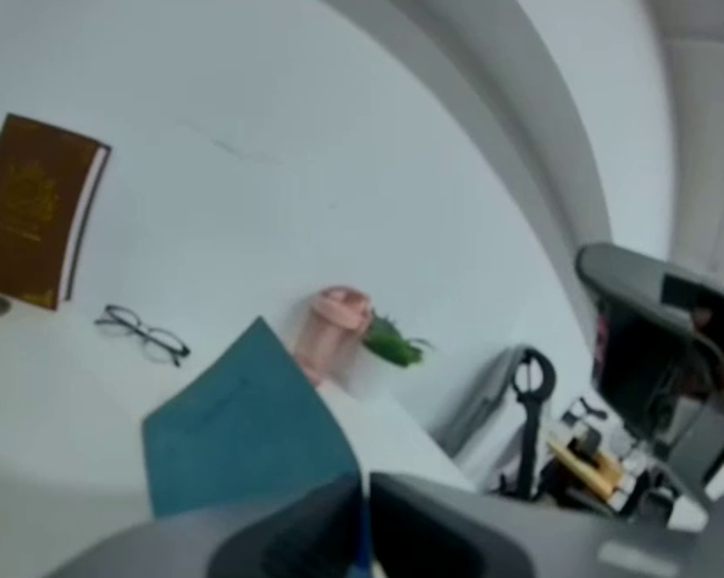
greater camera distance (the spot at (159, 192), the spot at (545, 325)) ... The spot at (545, 325)
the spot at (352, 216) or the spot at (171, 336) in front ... The spot at (171, 336)
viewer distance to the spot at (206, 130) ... 311 millimetres
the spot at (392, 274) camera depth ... 516 millimetres
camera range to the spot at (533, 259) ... 735 millimetres
